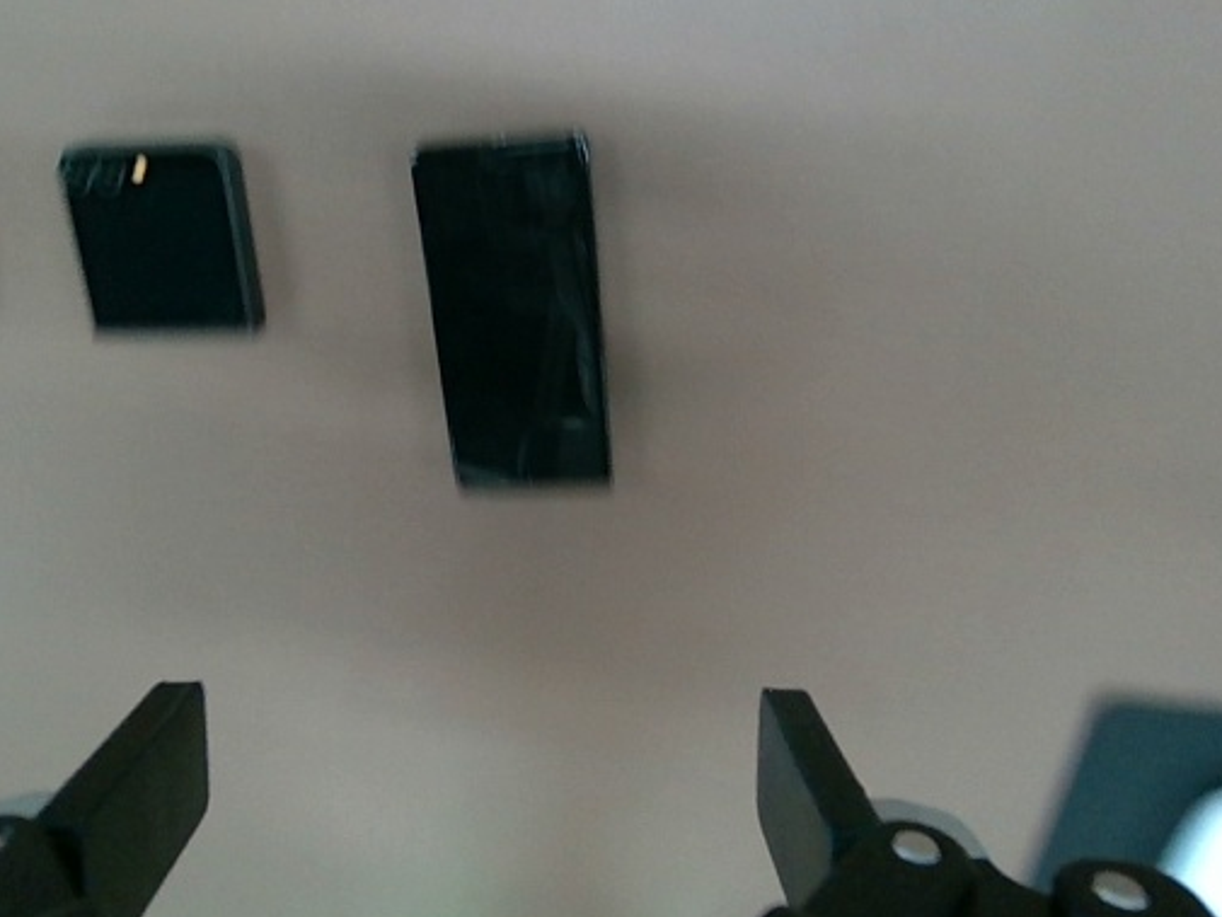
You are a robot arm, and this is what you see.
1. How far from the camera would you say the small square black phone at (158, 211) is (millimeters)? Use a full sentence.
From the viewpoint of this photo, the small square black phone at (158, 211) is 386 millimeters away.
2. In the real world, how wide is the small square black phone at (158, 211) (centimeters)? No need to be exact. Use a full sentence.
Edge to edge, the small square black phone at (158, 211) spans 8 centimeters.
